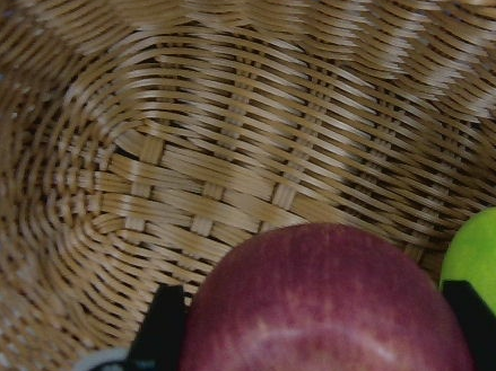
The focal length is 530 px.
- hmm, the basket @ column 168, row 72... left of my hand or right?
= left
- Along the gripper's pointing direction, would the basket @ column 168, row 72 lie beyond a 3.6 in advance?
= no
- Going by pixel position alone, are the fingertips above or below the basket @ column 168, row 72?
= below
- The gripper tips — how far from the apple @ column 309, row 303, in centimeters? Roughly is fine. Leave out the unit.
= 4
